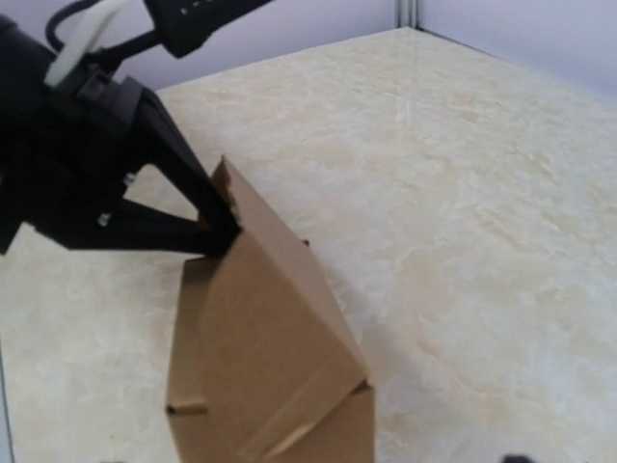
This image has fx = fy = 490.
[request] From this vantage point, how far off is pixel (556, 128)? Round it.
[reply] I'd say 51 cm.
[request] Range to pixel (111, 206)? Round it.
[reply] The depth is 19 cm.
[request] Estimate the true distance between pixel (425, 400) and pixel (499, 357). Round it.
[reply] 6 cm or so.
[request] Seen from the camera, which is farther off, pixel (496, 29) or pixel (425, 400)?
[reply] It would be pixel (496, 29).
